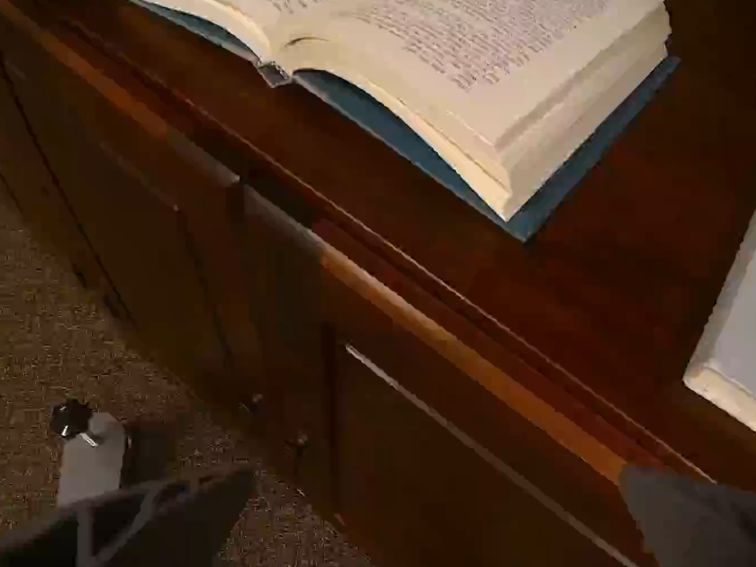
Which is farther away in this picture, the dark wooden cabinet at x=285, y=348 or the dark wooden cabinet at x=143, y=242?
The dark wooden cabinet at x=143, y=242
